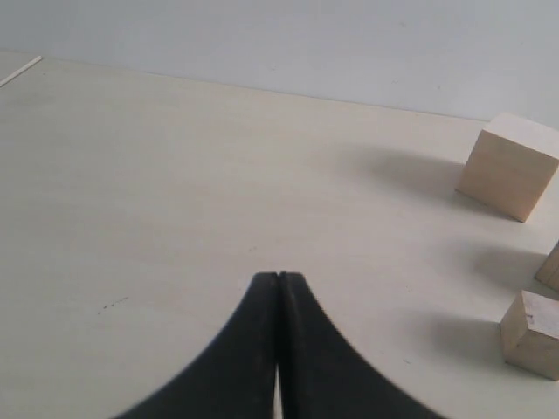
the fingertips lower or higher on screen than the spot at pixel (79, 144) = lower
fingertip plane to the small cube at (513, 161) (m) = 0.324
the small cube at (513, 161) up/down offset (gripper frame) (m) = 0.056 down
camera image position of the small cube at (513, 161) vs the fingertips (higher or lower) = higher
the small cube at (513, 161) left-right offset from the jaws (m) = 0.238 right
